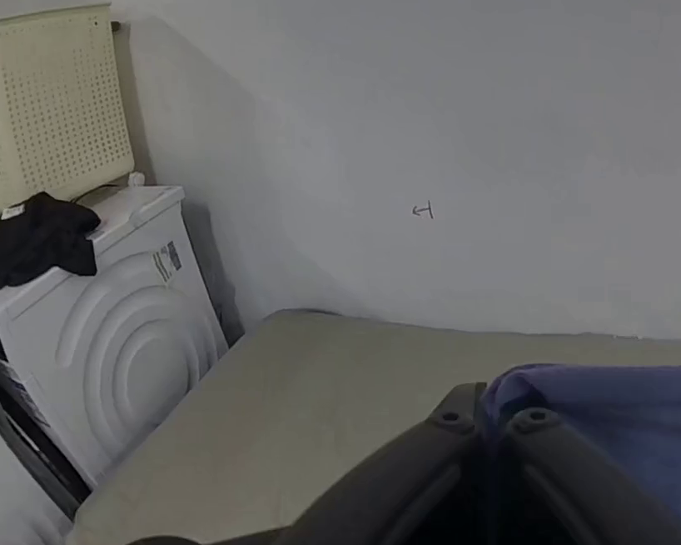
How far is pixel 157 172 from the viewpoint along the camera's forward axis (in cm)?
132.7

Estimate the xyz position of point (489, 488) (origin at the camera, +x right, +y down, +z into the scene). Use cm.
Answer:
(2.9, 4.8, 9.5)

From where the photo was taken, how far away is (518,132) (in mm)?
811

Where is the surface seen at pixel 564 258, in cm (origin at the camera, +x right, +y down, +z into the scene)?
(45.4, -2.0, 89.2)

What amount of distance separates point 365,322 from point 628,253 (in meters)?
0.611

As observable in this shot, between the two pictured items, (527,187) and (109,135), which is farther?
(109,135)

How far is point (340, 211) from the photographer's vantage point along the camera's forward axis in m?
1.086

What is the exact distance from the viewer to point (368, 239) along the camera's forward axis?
1.089 meters

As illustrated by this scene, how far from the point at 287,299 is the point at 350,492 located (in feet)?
4.079

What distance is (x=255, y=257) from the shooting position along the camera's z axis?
4.225 ft

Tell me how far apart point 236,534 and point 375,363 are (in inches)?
17.63

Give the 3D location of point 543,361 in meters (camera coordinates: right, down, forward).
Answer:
(0.394, 0.189, 0.881)

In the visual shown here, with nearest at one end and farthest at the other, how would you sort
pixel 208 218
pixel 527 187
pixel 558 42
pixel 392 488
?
pixel 392 488
pixel 558 42
pixel 527 187
pixel 208 218

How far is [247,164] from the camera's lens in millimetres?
1148

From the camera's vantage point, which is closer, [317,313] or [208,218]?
[317,313]

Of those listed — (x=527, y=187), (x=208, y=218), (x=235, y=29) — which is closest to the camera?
(x=527, y=187)

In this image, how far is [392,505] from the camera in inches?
2.89

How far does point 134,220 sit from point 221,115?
327 millimetres

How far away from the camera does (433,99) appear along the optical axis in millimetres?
858

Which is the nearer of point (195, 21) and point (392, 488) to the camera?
point (392, 488)

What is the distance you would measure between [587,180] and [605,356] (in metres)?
0.364

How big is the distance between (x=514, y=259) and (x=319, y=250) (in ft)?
1.559

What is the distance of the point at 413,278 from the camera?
1.086m
